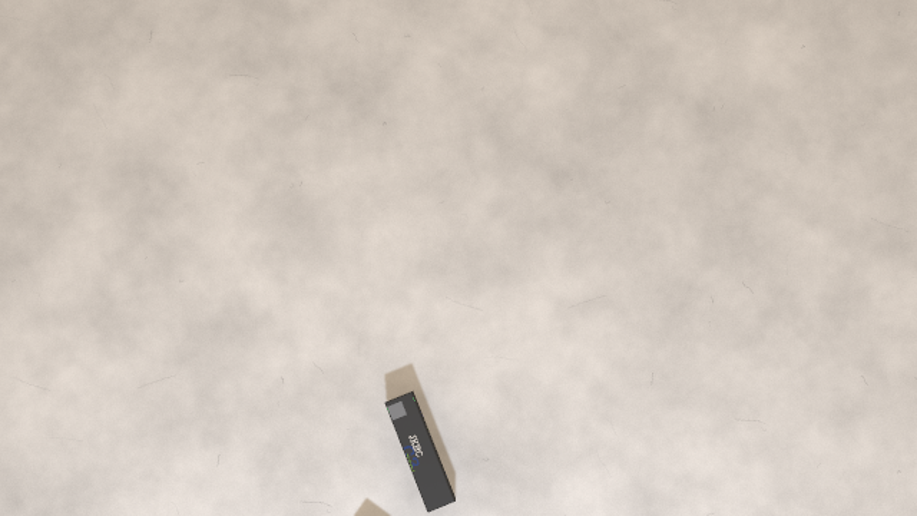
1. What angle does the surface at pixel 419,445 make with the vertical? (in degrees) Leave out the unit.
90
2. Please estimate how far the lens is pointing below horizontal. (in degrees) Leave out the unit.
84
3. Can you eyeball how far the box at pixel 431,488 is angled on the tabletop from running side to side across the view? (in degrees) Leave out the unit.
68
